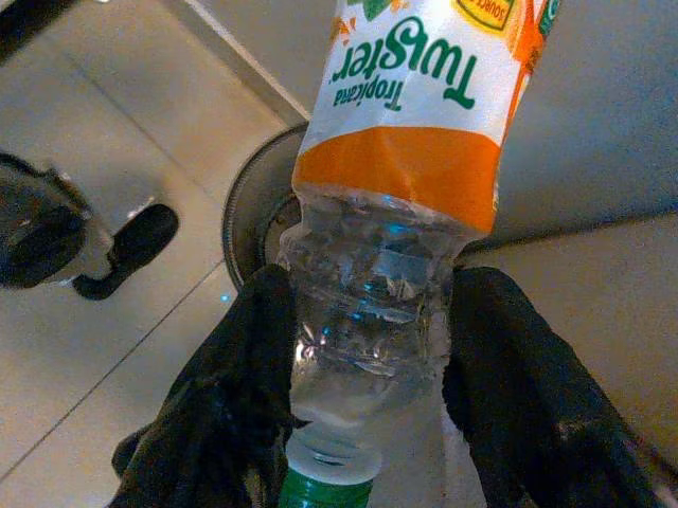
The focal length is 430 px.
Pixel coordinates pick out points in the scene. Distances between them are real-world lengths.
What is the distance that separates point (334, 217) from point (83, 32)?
757mm

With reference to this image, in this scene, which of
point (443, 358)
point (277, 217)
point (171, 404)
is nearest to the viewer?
point (171, 404)

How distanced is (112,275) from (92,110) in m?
0.258

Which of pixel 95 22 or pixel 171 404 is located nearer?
pixel 171 404

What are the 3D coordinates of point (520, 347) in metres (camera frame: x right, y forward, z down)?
(0.029, 0.069, 0.016)

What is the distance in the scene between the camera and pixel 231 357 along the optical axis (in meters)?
0.068

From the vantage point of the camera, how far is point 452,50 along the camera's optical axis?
3.02 inches

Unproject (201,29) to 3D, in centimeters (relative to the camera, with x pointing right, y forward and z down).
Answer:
(-20.8, 65.3, -34.0)

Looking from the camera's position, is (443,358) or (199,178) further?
(199,178)

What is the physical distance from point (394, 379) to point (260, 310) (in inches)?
1.37

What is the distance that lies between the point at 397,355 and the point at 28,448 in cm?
72.4

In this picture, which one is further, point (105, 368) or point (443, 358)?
point (105, 368)

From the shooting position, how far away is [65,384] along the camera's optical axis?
24.40 inches

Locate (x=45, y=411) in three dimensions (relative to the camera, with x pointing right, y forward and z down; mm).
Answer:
(-415, 608, 226)

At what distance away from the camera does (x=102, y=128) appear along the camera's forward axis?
0.654 meters

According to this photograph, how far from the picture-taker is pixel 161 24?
26.36 inches

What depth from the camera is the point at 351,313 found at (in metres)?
0.093

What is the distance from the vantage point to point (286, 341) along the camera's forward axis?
0.277 ft

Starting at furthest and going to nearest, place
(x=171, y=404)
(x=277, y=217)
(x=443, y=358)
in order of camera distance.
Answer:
(x=277, y=217) > (x=443, y=358) > (x=171, y=404)

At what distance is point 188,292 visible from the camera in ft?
2.198

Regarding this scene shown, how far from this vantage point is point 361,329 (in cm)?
9.3

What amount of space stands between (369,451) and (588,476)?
0.191 feet

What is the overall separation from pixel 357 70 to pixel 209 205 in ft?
2.053
